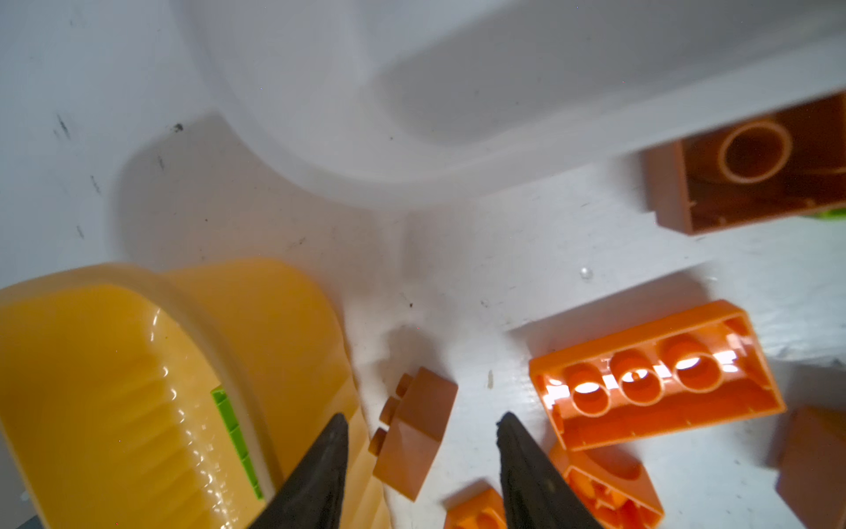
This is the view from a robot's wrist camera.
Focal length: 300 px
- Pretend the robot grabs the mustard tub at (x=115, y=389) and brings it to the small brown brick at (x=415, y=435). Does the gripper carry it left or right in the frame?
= right
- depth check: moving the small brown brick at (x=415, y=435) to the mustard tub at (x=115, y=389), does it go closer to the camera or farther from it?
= farther
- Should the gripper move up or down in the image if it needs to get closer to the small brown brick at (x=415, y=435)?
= down
